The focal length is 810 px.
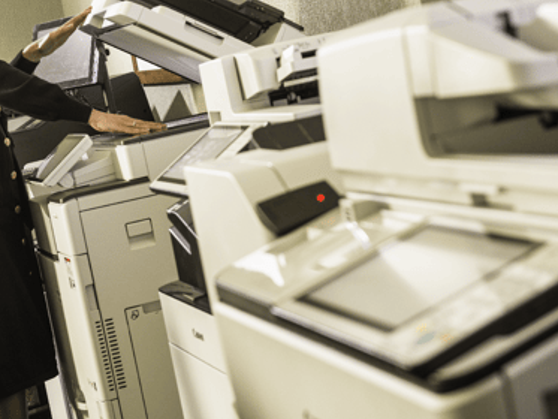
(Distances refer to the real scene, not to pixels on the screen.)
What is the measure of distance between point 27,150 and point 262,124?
1.60m

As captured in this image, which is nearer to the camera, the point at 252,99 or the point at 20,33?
the point at 252,99

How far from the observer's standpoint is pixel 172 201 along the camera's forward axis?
6.59ft

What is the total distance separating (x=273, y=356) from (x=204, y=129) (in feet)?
3.85

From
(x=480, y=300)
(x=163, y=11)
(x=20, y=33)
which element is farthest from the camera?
(x=20, y=33)

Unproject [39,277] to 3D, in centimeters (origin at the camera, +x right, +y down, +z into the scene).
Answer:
(-62, 18, 211)

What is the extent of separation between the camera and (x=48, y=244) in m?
2.17

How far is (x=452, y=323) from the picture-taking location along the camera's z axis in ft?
2.32

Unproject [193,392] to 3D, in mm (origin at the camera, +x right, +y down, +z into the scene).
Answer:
(-169, 362, 1630)

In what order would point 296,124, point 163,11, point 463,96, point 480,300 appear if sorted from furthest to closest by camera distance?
point 163,11 > point 296,124 > point 463,96 > point 480,300

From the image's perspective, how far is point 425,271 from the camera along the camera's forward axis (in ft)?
2.68

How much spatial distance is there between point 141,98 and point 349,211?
1.76 meters

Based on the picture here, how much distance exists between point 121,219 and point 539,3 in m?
1.33

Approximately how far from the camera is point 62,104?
1933mm

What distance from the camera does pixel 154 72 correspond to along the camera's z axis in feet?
9.85

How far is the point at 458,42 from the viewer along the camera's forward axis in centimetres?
81

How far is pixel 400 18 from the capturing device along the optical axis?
92 centimetres

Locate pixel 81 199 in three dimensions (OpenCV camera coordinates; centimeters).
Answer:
(-47, -2, 192)

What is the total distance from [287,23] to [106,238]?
68 cm

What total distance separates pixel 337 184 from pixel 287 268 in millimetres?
268

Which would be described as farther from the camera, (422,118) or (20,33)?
(20,33)

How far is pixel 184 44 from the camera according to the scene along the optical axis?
1868 mm

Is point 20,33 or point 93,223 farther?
point 20,33
